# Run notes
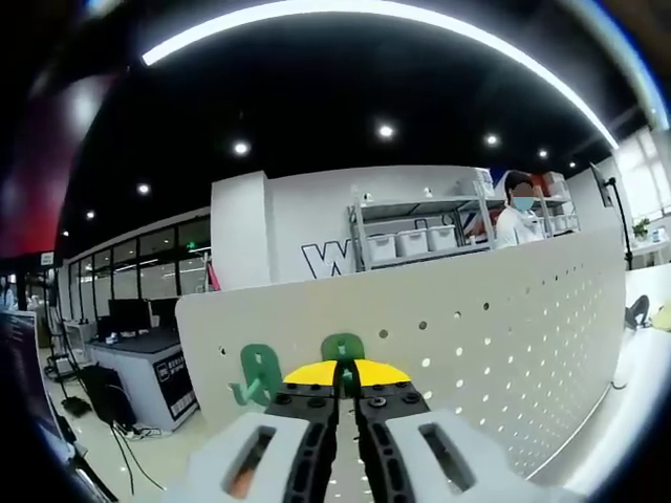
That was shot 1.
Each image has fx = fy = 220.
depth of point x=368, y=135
About 2.5 metres
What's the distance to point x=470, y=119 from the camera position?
About 2.2 metres
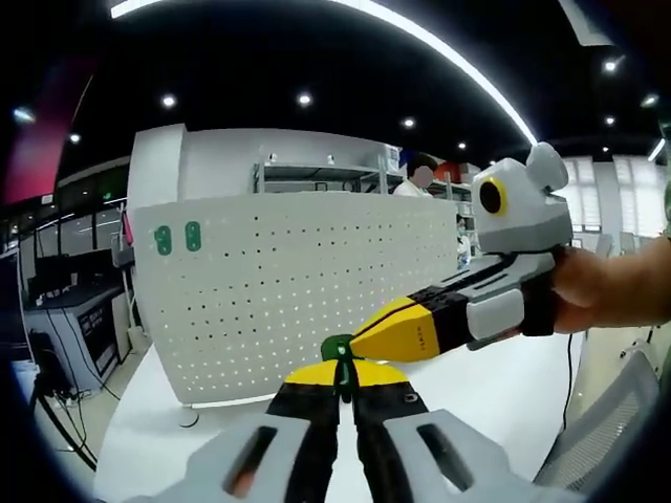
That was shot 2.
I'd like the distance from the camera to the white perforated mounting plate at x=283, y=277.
About 0.4 metres
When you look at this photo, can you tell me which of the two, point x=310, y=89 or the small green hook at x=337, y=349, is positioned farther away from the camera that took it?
Point x=310, y=89
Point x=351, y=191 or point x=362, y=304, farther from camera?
Point x=351, y=191
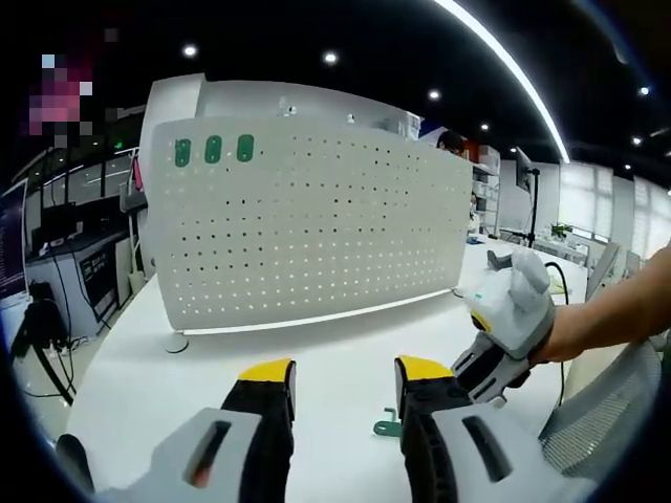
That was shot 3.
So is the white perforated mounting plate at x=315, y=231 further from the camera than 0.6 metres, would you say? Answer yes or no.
No
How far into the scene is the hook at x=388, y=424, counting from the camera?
About 0.2 metres
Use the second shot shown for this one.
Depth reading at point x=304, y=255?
About 0.4 metres
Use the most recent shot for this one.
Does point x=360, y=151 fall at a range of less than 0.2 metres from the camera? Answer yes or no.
No
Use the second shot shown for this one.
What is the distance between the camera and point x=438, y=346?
About 0.1 metres
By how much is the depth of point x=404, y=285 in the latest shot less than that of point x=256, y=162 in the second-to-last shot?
2.0 metres
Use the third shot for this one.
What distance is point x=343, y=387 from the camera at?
About 0.3 metres
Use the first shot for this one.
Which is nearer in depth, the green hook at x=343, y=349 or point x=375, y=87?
The green hook at x=343, y=349
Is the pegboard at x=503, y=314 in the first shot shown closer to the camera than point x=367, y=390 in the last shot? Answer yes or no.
Yes
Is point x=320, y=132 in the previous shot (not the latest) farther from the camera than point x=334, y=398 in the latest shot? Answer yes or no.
Yes
